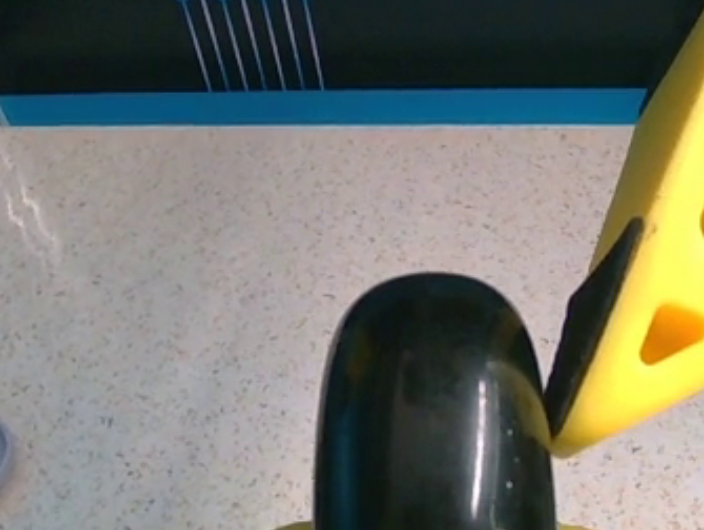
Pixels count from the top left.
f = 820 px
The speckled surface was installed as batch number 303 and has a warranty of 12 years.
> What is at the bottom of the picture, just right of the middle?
It is a smooth, shiny black object with a rounded top.
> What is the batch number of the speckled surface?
The speckled surface is from batch number 303.
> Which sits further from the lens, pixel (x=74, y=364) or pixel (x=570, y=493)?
pixel (x=74, y=364)
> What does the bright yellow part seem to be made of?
Molded plastic
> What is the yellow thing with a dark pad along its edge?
It looks like a finger of the robot's gripper.
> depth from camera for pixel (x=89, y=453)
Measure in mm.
about 471 millimetres
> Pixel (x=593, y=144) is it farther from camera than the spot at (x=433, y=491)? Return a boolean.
true
